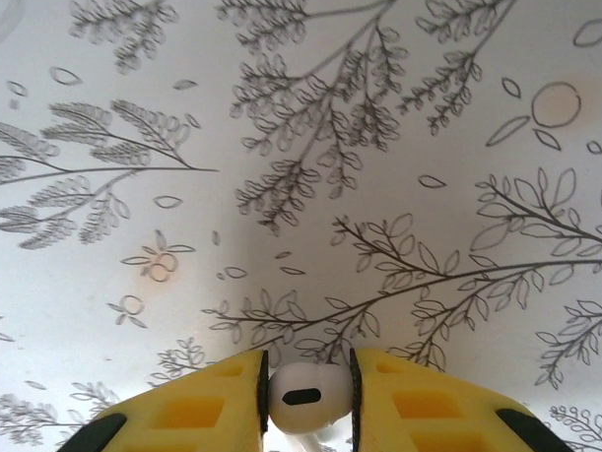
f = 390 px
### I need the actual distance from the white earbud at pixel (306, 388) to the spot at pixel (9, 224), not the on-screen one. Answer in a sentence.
It comes to 9 centimetres.

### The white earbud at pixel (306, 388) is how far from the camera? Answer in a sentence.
The white earbud at pixel (306, 388) sits about 8 centimetres away.

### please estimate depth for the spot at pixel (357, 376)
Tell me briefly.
Depth: 8 centimetres.

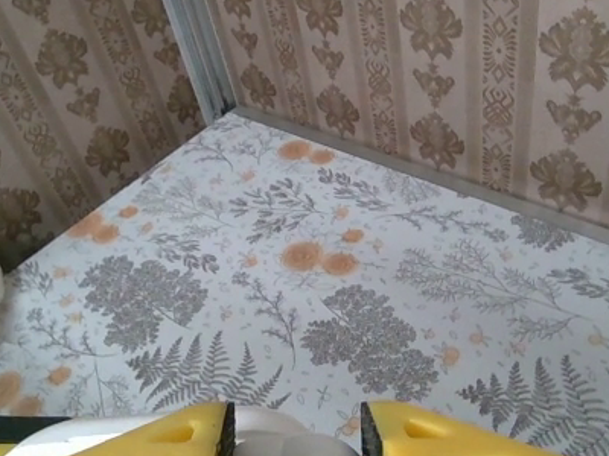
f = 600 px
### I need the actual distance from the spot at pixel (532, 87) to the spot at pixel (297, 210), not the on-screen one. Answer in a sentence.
It comes to 26 centimetres.

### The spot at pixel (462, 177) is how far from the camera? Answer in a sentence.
The spot at pixel (462, 177) sits about 66 centimetres away.

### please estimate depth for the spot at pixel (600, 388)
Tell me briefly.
Depth: 44 centimetres.

